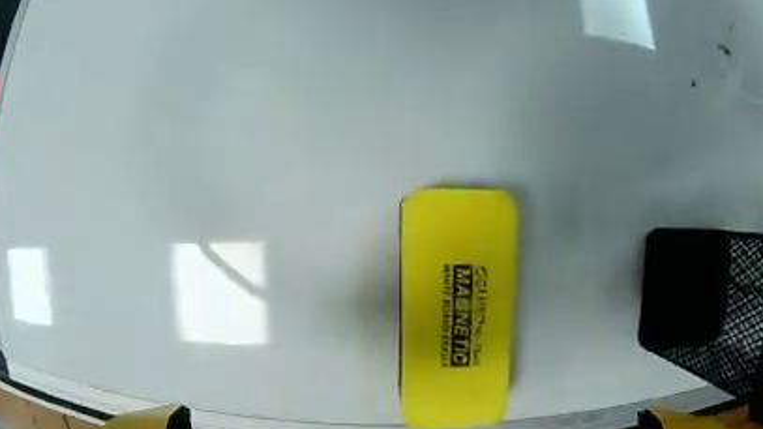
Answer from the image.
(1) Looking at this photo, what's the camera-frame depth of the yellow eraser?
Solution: 16.4 cm.
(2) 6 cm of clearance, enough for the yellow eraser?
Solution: Yes.
